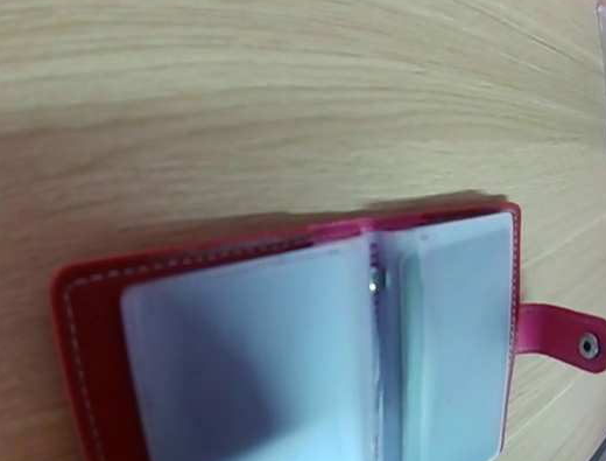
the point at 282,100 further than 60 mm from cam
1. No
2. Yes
2. Yes
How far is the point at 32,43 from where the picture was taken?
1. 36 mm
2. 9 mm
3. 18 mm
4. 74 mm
4. 74 mm
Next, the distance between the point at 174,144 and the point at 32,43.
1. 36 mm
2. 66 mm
1. 36 mm
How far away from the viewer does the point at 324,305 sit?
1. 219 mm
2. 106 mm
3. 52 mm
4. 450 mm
2. 106 mm
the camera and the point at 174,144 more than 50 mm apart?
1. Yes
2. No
1. Yes
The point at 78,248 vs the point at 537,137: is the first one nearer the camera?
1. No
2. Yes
2. Yes
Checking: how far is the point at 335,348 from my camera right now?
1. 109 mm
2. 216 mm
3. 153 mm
1. 109 mm
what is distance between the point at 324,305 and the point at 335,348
11 mm
